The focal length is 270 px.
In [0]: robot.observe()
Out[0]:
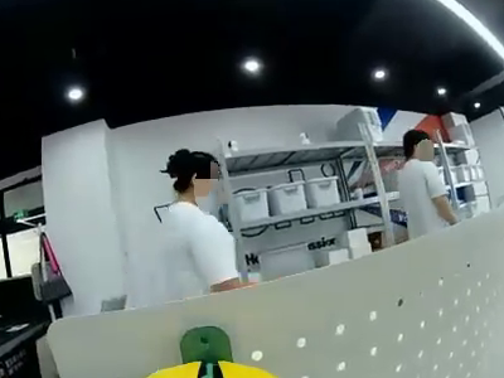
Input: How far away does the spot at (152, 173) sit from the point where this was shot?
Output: Its depth is about 253cm.
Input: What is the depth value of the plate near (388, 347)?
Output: Somewhere near 14cm.
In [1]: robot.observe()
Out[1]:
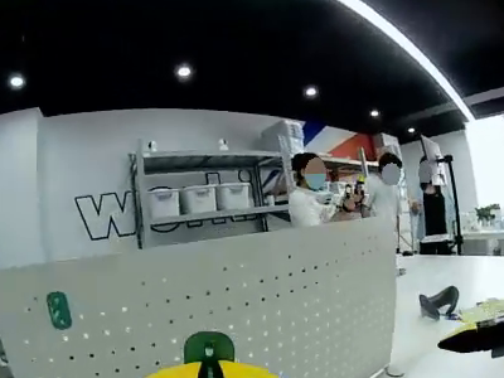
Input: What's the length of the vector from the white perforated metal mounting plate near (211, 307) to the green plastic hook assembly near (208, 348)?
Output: It comes to 21cm.
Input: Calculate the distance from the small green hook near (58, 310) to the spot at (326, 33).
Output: Roughly 319cm in a straight line.
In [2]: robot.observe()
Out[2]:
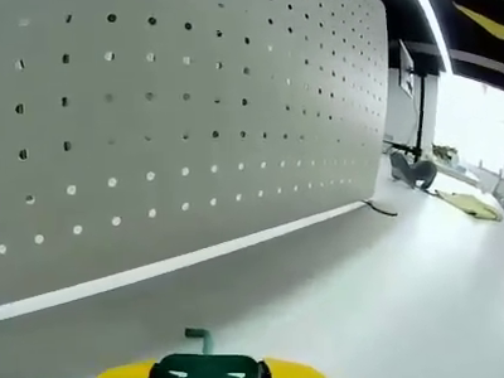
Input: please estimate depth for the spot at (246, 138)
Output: Approximately 21cm.
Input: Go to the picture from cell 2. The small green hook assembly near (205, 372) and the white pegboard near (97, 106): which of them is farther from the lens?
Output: The white pegboard is farther.
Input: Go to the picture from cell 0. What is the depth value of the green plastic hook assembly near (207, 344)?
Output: It's about 11cm away.
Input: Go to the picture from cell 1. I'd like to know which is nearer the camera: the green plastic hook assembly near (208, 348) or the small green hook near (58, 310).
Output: The green plastic hook assembly is closer to the camera.
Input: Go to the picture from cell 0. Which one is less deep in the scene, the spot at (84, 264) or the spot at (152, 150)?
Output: The spot at (84, 264) is closer to the camera.
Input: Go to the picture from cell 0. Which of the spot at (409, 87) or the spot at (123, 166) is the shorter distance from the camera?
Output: Pretty sure it's the spot at (123, 166).
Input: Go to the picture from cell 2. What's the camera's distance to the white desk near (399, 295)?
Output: 19cm.
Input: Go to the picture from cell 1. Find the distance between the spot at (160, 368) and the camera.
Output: I'd say 25cm.
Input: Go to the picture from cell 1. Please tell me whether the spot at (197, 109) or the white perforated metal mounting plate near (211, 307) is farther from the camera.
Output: The spot at (197, 109).
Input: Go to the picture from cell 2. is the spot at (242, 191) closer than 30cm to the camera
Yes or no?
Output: yes
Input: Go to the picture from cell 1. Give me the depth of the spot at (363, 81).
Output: Somewhere near 351cm.
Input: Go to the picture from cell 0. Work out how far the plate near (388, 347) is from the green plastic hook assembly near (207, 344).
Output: 13cm or so.
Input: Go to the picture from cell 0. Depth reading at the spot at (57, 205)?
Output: Around 195cm.
